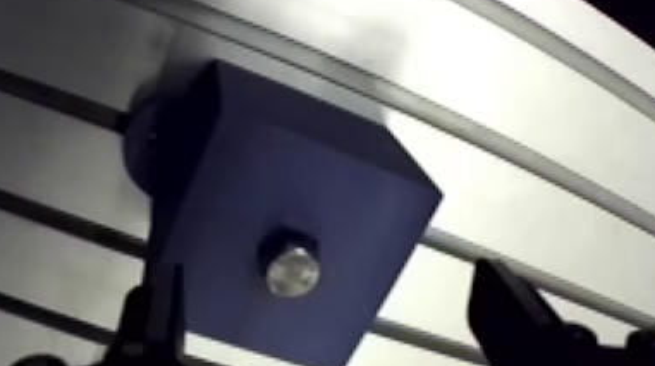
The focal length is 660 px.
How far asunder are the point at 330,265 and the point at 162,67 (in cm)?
10.1

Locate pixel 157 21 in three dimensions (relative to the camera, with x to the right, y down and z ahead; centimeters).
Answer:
(-6.2, -6.1, 23.6)

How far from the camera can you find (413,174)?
21.2 centimetres

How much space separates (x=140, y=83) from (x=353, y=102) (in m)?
0.084

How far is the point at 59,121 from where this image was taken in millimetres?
243

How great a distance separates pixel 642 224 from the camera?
32.0 cm

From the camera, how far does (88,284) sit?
0.272m

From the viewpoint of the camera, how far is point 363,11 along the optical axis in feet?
0.818

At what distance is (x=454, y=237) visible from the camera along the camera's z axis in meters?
0.301

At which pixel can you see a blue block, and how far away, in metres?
[289,231], 0.201 metres

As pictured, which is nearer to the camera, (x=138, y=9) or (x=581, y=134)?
(x=138, y=9)

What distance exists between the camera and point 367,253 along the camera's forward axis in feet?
0.684

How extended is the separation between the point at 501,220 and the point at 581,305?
8.3cm

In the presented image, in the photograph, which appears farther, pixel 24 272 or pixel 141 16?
pixel 24 272

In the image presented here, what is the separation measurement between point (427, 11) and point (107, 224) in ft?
0.513

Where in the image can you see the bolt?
(293, 272)

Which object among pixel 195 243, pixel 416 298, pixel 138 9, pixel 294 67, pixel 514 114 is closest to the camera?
pixel 195 243

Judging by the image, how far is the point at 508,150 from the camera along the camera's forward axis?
0.952 ft

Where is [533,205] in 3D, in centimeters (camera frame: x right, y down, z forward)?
(9.6, 1.0, 29.6)
